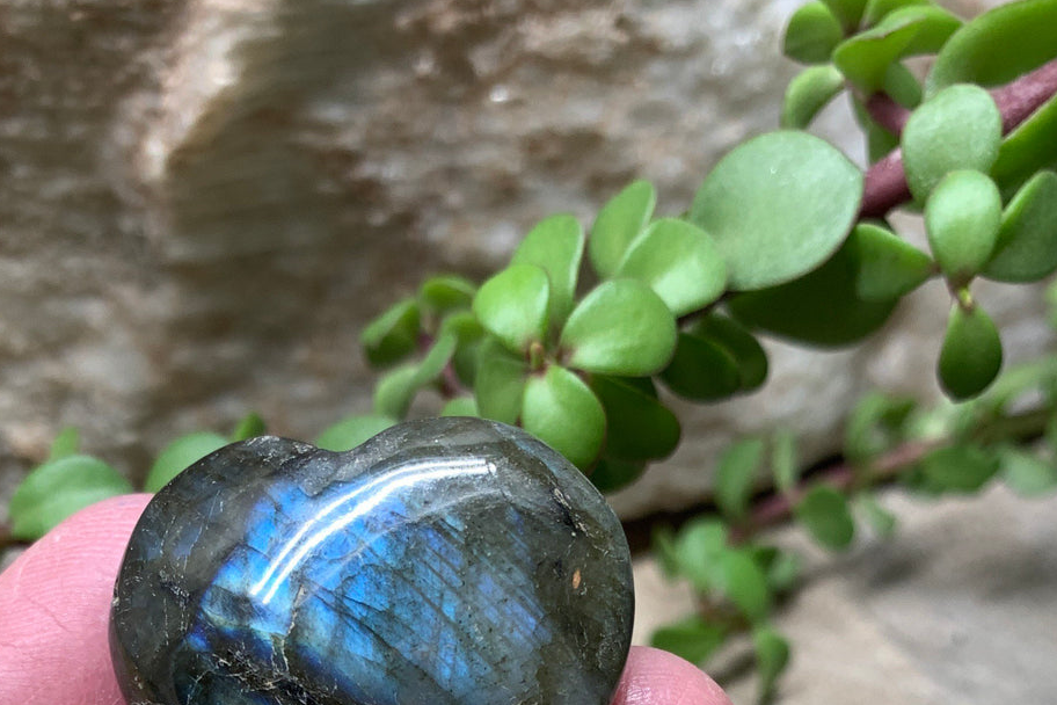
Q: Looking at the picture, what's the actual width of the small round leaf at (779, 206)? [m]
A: 0.013 m.
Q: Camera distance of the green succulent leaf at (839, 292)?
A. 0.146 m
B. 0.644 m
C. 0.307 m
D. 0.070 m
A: A. 0.146 m
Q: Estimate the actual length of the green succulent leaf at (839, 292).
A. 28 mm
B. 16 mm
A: B. 16 mm
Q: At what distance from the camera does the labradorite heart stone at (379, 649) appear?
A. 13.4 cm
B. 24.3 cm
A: A. 13.4 cm
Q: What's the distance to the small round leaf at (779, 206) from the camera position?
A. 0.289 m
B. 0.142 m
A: B. 0.142 m
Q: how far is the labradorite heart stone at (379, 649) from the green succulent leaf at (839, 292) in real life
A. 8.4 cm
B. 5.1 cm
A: B. 5.1 cm
